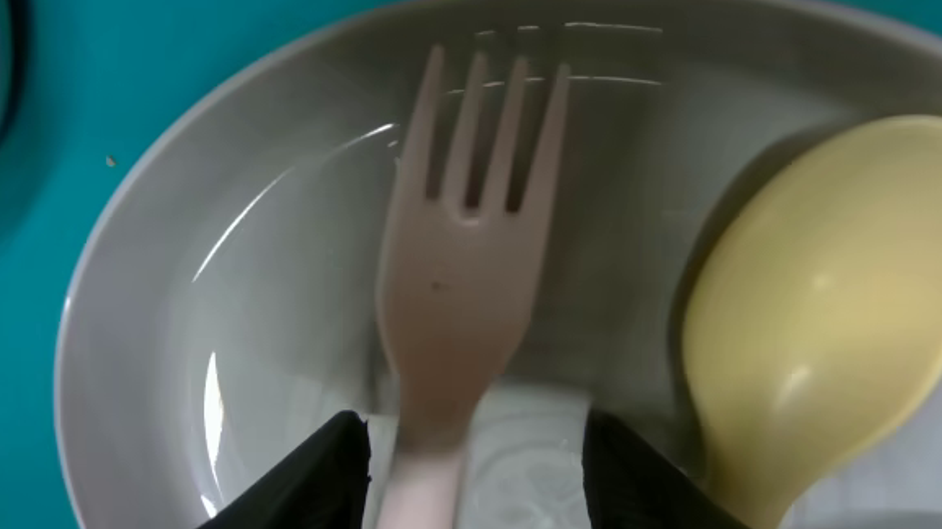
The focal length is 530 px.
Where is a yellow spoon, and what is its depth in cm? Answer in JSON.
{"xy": [839, 291], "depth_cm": 7.4}
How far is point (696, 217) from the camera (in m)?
0.081
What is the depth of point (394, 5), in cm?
7.0
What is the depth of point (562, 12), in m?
0.069
